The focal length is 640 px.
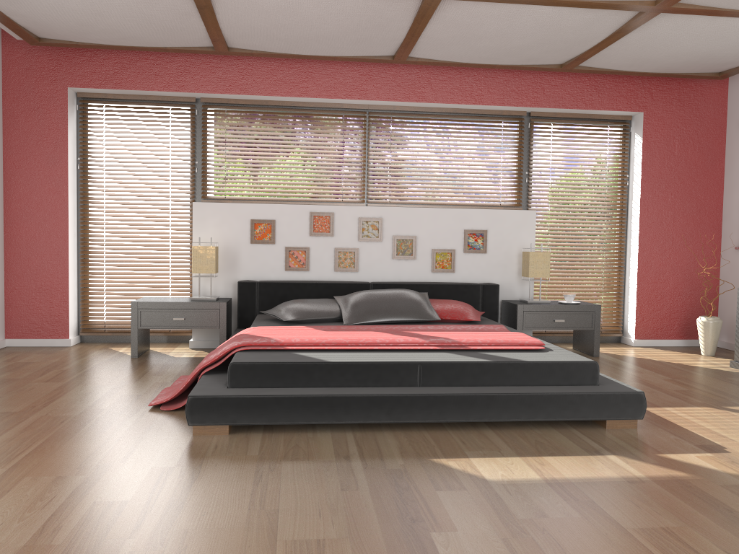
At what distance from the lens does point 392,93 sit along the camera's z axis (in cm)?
544

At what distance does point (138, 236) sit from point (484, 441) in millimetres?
3733

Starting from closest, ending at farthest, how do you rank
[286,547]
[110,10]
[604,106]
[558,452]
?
[286,547]
[558,452]
[110,10]
[604,106]

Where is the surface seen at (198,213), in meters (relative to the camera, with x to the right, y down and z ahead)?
(-1.40, -0.51, 5.22)

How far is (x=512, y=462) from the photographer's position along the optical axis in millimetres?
2613

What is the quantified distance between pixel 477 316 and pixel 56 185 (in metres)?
3.52

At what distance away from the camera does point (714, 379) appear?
4388 mm

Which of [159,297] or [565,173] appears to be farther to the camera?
[565,173]

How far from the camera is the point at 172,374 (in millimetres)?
4214

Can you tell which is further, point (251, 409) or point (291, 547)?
point (251, 409)

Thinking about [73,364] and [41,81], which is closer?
[73,364]

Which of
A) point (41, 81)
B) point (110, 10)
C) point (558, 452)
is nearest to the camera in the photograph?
point (558, 452)

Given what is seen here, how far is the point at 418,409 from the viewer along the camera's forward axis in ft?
9.79

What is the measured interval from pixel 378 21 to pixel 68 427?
305cm

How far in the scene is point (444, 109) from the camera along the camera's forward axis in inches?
223

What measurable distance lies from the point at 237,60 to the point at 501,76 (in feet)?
7.38

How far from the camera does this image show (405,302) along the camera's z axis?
4665mm

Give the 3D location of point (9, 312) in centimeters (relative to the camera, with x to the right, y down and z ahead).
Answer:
(-292, 29, 519)

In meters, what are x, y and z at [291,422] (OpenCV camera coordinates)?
(-0.36, 0.67, 2.93)

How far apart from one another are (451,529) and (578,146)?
15.2 feet

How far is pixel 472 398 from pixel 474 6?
246 centimetres

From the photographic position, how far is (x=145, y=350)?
5032 millimetres

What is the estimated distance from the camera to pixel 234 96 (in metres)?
5.36
